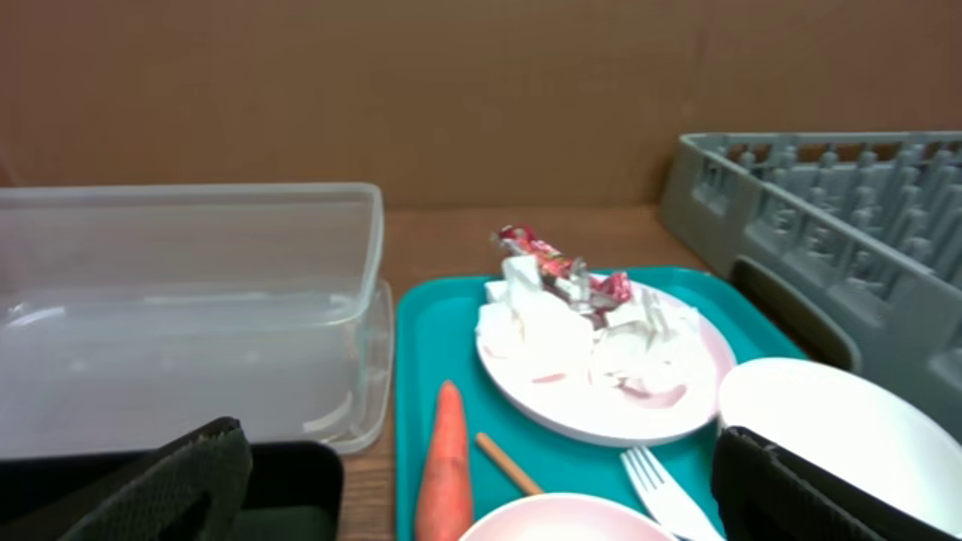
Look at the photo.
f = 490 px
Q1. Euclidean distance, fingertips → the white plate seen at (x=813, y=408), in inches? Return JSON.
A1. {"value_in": 11.9}

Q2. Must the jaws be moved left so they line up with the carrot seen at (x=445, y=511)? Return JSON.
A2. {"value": true}

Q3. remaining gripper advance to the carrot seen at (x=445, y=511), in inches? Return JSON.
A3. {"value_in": 3.6}

